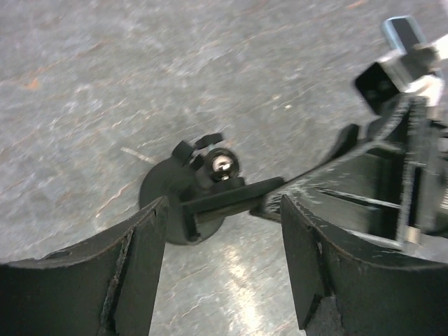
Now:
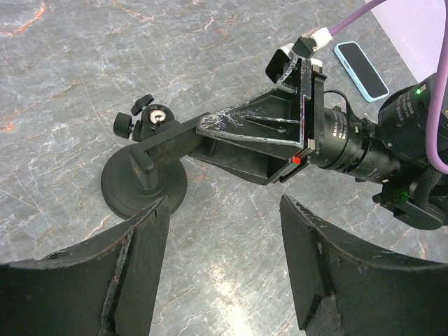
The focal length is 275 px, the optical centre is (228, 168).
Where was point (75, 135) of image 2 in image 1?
[98, 98]
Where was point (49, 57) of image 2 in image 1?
[76, 12]
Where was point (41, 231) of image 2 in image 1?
[59, 194]
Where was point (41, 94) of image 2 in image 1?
[66, 51]
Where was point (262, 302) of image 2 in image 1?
[276, 288]
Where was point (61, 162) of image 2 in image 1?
[82, 125]
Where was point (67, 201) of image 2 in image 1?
[86, 166]
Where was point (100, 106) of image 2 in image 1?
[125, 69]
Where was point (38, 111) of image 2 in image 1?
[62, 70]
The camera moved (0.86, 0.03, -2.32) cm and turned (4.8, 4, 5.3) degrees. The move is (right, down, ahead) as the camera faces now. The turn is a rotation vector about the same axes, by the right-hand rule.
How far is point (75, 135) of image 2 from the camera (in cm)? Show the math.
In image 1: (98, 98)
Lens distortion: small
Without the rotation = (98, 98) rotated by (-4.8, -4, -5.3) degrees = (71, 133)
Shift in x = 71 - 75 = -4 px, too small to triangulate
Depth ≈ 37.1 cm
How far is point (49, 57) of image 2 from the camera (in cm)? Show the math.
In image 1: (76, 12)
Lens distortion: small
Without the rotation = (76, 12) rotated by (-4.8, -4, -5.3) degrees = (44, 51)
Shift in y = 51 - 57 = -6 px, too small to triangulate
Depth ≈ 39.8 cm
